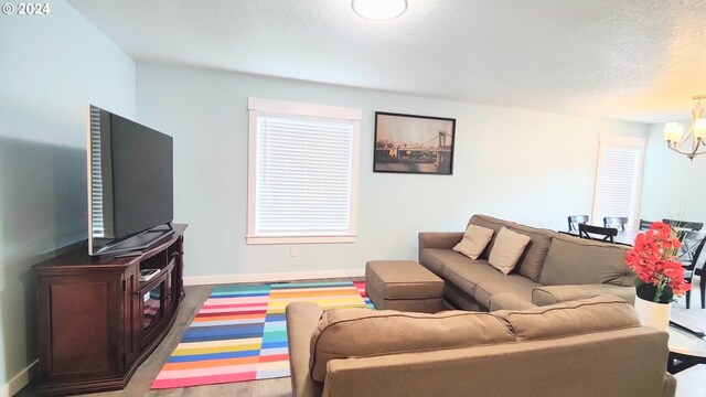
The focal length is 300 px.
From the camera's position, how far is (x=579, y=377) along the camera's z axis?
1023mm

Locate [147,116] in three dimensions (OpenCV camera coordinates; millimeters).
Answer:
(-2174, -868, 3164)

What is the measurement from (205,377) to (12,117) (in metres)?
1.88

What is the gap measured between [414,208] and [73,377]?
3502 mm

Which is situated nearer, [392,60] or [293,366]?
[293,366]

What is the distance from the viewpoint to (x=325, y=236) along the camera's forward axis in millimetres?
3754

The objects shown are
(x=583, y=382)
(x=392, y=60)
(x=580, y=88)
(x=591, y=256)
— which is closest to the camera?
(x=583, y=382)

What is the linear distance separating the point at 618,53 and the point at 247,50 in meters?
3.10

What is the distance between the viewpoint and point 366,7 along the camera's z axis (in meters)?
1.87

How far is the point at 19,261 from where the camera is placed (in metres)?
1.73

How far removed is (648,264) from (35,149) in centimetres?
351

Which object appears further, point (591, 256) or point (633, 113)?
point (633, 113)

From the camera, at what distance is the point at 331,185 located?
3762 millimetres

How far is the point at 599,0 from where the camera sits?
69.2 inches

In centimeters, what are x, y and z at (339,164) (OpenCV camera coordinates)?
(-17, -42, 377)

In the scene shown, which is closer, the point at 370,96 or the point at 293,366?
the point at 293,366

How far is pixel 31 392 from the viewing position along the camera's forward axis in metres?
1.75

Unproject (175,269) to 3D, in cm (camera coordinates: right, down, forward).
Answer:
(-164, 66, 277)

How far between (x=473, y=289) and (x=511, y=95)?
258cm

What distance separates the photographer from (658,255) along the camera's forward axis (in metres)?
1.49

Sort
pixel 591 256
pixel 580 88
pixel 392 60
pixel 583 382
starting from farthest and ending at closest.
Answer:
pixel 580 88 → pixel 392 60 → pixel 591 256 → pixel 583 382

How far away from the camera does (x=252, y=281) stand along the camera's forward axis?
11.6ft

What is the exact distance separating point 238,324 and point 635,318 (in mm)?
2605
